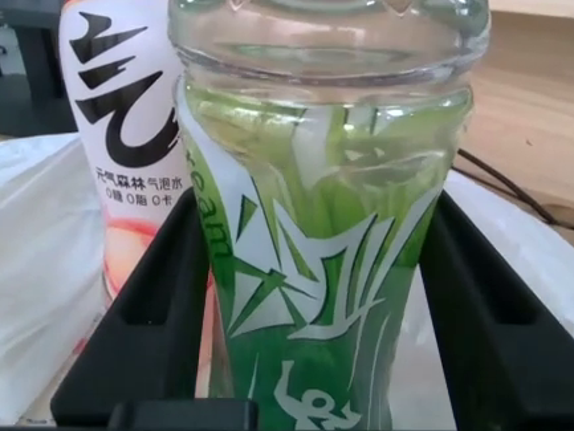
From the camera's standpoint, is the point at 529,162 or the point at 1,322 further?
the point at 529,162

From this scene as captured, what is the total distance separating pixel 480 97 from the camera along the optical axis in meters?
0.391

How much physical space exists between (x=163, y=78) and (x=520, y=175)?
37.1 cm

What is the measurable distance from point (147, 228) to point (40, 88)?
47.2 centimetres

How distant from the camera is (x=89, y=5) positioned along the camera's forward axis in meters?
0.122

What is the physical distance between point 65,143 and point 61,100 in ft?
1.156

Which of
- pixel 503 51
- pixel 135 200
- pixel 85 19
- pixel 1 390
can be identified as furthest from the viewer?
pixel 503 51

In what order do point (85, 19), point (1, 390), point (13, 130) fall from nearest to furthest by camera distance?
point (85, 19)
point (1, 390)
point (13, 130)

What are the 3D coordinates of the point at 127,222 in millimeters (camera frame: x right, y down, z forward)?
(-55, 2, 147)

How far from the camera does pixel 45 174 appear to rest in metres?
0.213

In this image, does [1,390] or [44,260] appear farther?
[44,260]

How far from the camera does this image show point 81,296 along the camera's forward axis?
0.222 meters

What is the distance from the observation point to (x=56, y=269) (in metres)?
0.224

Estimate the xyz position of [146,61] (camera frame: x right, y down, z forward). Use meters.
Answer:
(-0.041, -0.044, 0.124)

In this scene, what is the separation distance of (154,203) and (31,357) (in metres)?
0.108

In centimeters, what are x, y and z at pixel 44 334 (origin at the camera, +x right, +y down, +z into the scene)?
(-11.5, 5.7, 20.2)

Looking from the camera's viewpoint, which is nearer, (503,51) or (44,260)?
(44,260)

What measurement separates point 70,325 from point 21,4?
0.401m

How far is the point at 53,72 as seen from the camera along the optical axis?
51.9 centimetres

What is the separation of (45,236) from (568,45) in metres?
0.396

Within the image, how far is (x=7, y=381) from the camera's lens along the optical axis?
180 millimetres

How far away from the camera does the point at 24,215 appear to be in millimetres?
212

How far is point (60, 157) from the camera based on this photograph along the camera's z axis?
214 mm
